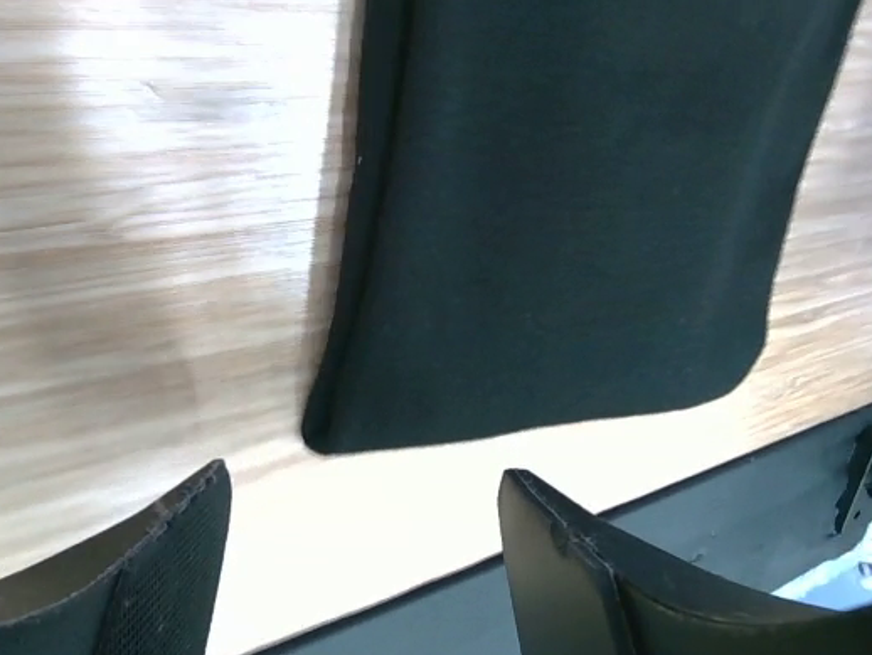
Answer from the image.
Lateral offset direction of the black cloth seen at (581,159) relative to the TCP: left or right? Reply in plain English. Measured against the claw, the black cloth seen at (581,159) lies right.
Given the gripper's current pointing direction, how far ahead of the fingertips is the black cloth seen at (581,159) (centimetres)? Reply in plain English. The gripper's remaining advance to be level with the black cloth seen at (581,159) is 8.1cm.
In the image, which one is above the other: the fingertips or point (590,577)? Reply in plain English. The fingertips appear above point (590,577) in the image.
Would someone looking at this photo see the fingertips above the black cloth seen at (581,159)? No.
